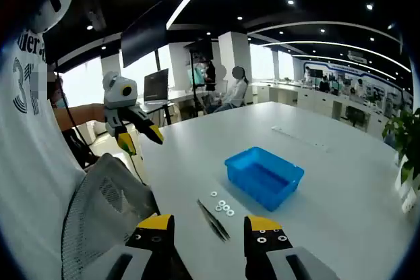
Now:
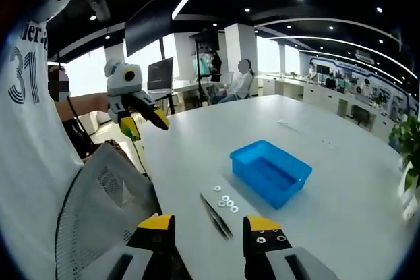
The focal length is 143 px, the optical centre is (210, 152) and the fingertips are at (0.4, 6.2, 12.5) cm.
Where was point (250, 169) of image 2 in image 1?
[244, 174]
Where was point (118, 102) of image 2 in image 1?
[115, 116]
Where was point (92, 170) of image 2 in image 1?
[94, 179]
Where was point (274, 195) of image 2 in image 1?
[268, 198]
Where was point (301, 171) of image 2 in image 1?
[294, 174]
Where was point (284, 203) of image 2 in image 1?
[278, 205]
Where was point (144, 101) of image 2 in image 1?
[139, 115]
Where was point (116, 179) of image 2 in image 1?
[116, 190]
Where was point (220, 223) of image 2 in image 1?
[217, 226]
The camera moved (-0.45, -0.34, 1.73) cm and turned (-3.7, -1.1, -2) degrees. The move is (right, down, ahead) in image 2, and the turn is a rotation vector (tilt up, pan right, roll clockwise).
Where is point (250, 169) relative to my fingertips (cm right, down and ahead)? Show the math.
In image 1: (244, 174)
Lens distortion: small
With the camera's turn undone = (244, 174) rotated by (3.7, 1.1, 2) degrees = (246, 166)
Shift in x = 246 − 250 = -4 px, too small to triangulate
Depth by eye ≈ 28.2 cm
Right of the camera ≈ 8.1 cm
Down from the camera ≈ 3.4 cm
Offset = (right, down, depth) − fingertips = (8.1, 3.4, 28.2) − (0.4, 6.2, 12.5) = (7.7, -2.8, 15.7) cm
Between the fingers? no
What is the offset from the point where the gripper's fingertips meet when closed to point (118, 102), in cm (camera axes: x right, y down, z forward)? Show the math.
In image 1: (115, 116)
Lens distortion: too large to triangulate
Depth by eye ≈ 23.0 cm
Right of the camera ≈ -18.3 cm
Down from the camera ≈ -9.9 cm
Offset = (right, down, depth) − fingertips = (-18.3, -9.9, 23.0) − (0.4, 6.2, 12.5) = (-18.7, -16.1, 10.5) cm
Between the fingers? no
